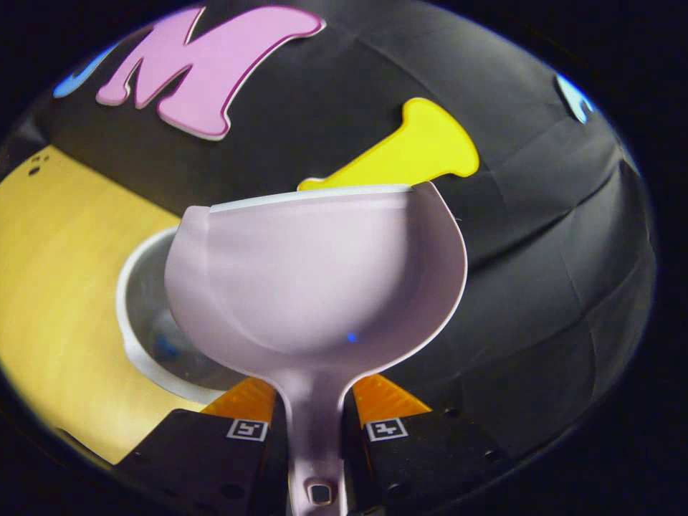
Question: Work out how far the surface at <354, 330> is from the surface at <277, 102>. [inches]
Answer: Roughly 11.9 in

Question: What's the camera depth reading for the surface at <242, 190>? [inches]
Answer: Roughly 15.2 in

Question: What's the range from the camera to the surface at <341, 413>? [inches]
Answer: Roughly 3.3 in

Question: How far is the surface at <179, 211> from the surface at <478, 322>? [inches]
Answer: Roughly 33.4 in

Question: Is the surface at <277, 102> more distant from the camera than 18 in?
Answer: No

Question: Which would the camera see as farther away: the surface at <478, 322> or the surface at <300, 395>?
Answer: The surface at <478, 322>

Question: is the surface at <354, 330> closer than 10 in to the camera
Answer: Yes

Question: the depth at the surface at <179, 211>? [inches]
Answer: Roughly 18.2 in

